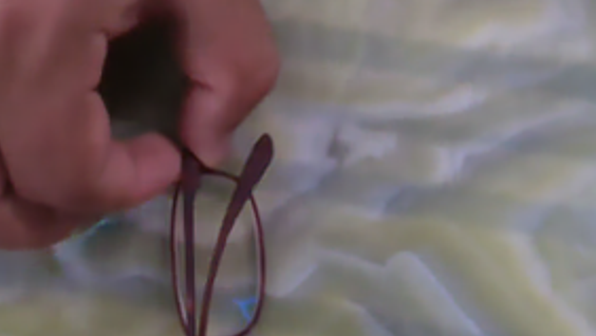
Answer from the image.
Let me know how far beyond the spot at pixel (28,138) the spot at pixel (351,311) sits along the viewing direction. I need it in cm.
Estimated 8.3 cm.
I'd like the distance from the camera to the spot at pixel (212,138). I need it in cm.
Approximately 23.6 cm.
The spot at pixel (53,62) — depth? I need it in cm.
Roughly 19.3 cm.
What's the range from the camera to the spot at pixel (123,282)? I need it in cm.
I'd estimate 27.9 cm.
